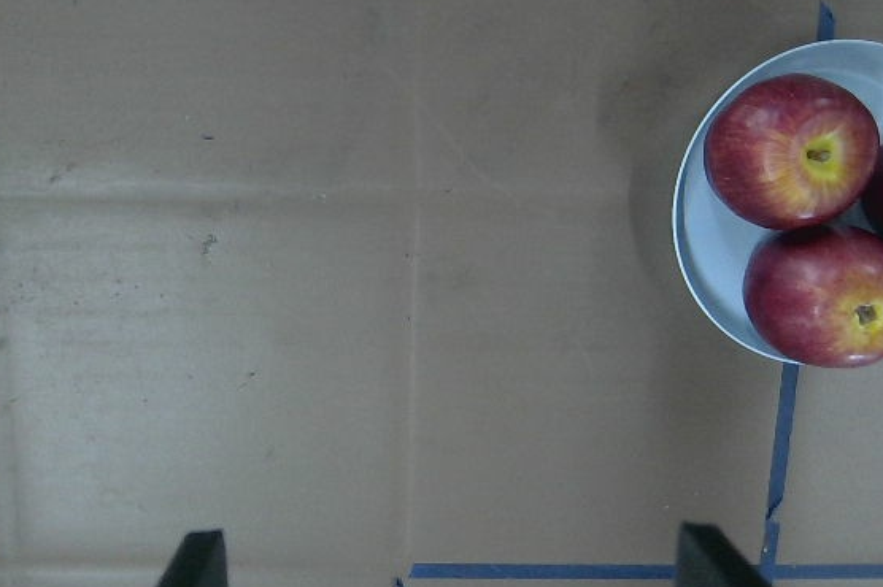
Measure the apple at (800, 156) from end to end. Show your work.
Physical size ≈ 7.8 cm
Opposite edges: (716, 114), (862, 187)
Size in the image = √((862 − 716)² + (187 − 114)²) = 163 px
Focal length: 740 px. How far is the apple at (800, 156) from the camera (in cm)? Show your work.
Depth = focal length × physical size ÷ size in the image = 740 × 7.8 ÷ 163 = 35.4 cm
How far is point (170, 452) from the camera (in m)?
0.45
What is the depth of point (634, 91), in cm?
41.8
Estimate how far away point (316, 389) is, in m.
0.45
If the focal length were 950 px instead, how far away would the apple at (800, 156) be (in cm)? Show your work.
Depth = focal length × physical size ÷ size in the image = 950 × 7.8 ÷ 163 = 45.5 cm
